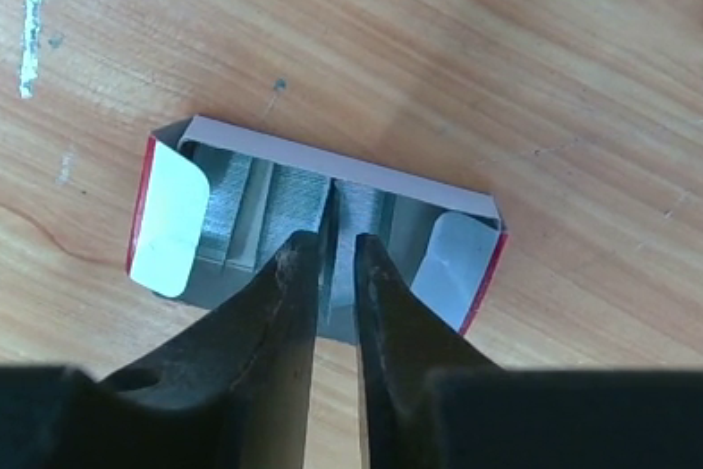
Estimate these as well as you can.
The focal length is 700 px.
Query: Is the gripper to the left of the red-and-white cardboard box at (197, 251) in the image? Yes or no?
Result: no
